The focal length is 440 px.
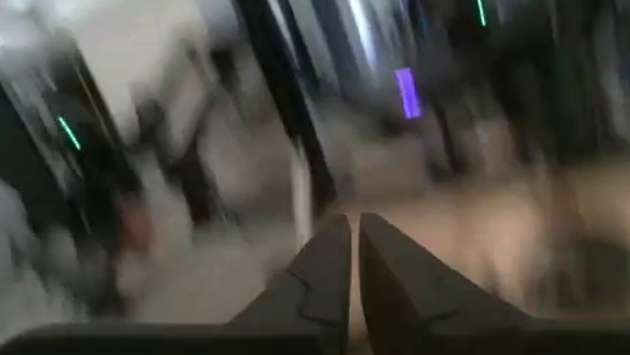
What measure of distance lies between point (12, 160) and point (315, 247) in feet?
2.730

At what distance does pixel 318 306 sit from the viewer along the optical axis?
63mm

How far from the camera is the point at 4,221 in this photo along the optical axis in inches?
26.42

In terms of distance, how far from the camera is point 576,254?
1.361ft

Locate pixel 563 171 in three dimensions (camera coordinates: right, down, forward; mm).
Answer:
(306, -8, 545)

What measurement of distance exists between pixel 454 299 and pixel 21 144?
868 millimetres

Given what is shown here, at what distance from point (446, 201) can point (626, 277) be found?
23.5 centimetres

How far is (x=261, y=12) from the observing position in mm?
611

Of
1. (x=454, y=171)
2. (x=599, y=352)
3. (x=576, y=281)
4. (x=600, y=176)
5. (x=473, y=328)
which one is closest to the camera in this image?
(x=599, y=352)

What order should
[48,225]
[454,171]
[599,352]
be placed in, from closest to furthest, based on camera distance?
[599,352] < [454,171] < [48,225]

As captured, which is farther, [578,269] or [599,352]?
[578,269]

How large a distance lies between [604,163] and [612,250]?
168mm

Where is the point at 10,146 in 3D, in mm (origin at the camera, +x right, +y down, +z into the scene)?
(-515, -52, 741)

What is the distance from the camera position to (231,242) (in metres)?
0.723

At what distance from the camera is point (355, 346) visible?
407 mm

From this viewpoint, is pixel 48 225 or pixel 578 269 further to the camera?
pixel 48 225

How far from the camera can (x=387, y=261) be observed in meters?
0.080

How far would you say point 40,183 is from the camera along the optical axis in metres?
0.763

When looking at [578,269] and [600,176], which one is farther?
[600,176]

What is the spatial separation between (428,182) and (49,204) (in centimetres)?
63.7

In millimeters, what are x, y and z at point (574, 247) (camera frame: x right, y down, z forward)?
(246, 66, 423)

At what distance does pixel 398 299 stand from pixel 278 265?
1.771 ft

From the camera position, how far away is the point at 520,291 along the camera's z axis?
1.314ft
